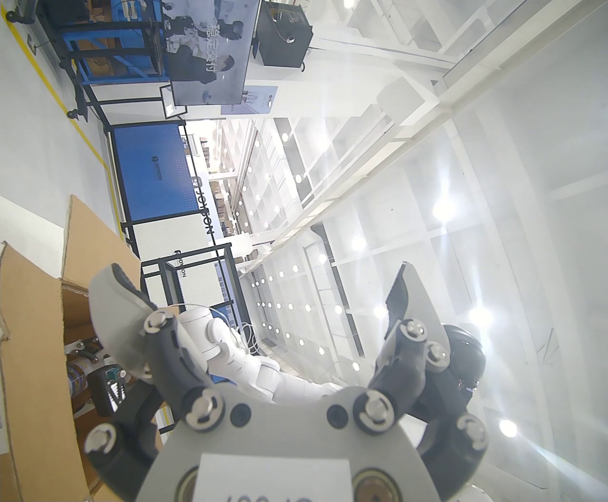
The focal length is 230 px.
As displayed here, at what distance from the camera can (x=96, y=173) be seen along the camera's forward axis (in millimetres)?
2499

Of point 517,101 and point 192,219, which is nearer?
point 517,101

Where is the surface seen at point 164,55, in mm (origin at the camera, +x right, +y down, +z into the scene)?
(-1174, -1850, 1979)

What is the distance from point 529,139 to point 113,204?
4.883 meters

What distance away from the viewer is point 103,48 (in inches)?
79.31

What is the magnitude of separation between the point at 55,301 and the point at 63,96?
3024 mm

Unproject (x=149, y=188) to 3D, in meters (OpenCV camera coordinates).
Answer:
(-1.991, -0.943, 3.156)

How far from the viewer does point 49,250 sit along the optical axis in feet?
1.569

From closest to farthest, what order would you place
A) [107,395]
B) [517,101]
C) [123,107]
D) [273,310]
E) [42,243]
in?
[107,395] → [42,243] → [517,101] → [123,107] → [273,310]

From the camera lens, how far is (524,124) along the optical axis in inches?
85.27

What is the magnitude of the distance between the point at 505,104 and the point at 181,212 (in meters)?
4.198

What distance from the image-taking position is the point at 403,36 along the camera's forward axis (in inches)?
116.97

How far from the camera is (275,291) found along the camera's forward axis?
6558mm

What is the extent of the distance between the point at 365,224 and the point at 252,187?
10.000ft

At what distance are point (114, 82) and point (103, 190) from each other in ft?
3.947

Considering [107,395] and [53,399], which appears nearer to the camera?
[53,399]

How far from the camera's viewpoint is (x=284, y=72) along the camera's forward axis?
2.770 metres

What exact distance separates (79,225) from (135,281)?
0.235 m

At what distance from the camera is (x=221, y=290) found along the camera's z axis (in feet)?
10.578

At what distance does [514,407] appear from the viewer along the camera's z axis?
2635 millimetres

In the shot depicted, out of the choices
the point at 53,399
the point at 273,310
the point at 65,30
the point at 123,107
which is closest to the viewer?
the point at 53,399

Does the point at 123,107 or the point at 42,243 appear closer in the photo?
the point at 42,243

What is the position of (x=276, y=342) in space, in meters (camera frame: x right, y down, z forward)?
(-0.396, 2.468, 6.462)
